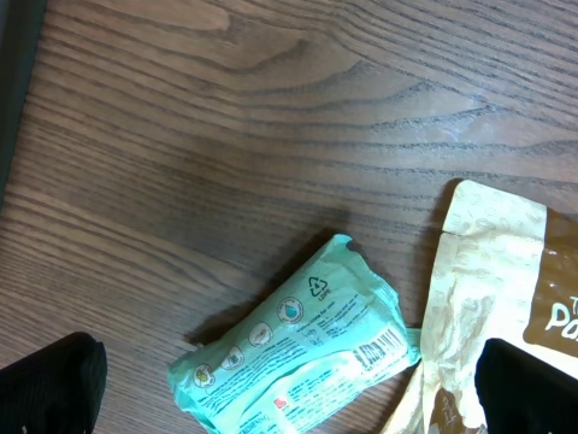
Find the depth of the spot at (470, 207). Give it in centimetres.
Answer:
18
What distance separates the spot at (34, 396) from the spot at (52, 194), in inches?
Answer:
7
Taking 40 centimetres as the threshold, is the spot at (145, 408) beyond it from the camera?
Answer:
no
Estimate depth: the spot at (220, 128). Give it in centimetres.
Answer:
20
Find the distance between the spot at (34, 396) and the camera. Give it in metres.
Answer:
0.07
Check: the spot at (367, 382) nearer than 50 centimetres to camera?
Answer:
yes
